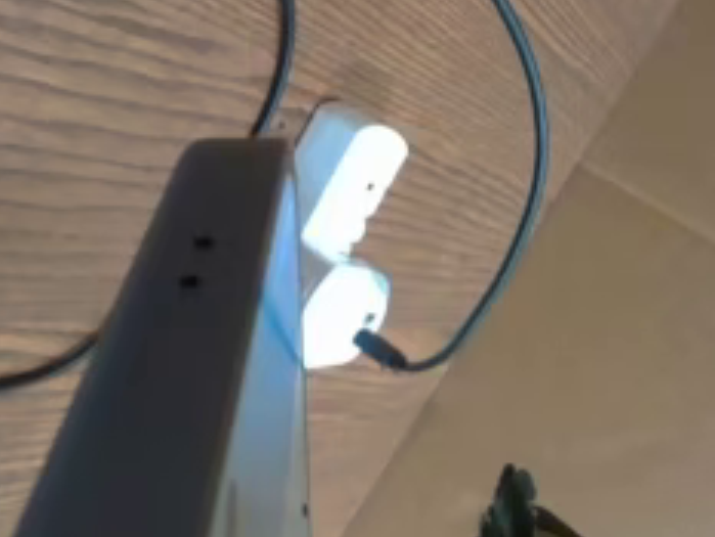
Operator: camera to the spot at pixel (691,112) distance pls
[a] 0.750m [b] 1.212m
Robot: [a]
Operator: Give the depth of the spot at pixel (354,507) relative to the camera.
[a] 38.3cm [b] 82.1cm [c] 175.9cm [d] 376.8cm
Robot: [b]
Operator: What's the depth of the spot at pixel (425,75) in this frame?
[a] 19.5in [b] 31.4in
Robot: [a]
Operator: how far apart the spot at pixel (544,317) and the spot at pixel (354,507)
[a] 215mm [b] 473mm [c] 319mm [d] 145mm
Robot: [a]
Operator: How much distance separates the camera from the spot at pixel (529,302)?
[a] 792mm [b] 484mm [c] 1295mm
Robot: [a]
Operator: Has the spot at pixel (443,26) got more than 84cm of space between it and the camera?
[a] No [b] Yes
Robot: [a]
